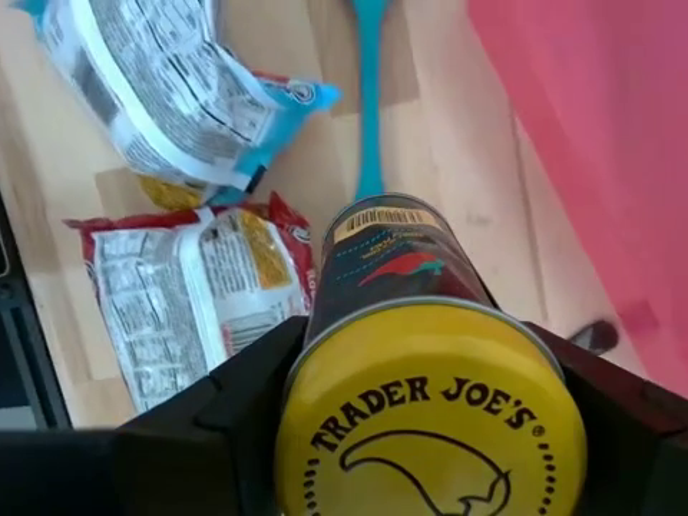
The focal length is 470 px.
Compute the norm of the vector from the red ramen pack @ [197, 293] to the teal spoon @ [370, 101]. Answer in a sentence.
The straight-line distance between the red ramen pack @ [197, 293] and the teal spoon @ [370, 101] is 123 millimeters.
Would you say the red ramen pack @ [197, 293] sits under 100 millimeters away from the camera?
no
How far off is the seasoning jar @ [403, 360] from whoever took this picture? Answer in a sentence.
The z-distance from the camera to the seasoning jar @ [403, 360] is 63 millimeters.
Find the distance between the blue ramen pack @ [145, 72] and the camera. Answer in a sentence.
In this image, the depth of the blue ramen pack @ [145, 72] is roughly 183 millimeters.
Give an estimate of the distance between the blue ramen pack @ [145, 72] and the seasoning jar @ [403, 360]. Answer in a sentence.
The distance of the blue ramen pack @ [145, 72] from the seasoning jar @ [403, 360] is about 169 millimeters.
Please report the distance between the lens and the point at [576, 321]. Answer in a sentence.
The image puts the point at [576, 321] at a depth of 238 millimeters.
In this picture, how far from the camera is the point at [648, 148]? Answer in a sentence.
Measured from the camera, the point at [648, 148] is 222 millimeters away.
